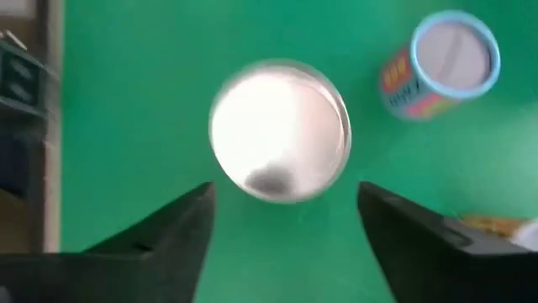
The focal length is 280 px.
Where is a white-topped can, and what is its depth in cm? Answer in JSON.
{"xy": [280, 130], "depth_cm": 14.2}
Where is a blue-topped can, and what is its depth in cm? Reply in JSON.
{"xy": [445, 57], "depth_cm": 19.5}
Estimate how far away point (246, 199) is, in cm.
22.8
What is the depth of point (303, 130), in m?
0.14
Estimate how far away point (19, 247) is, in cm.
21.1
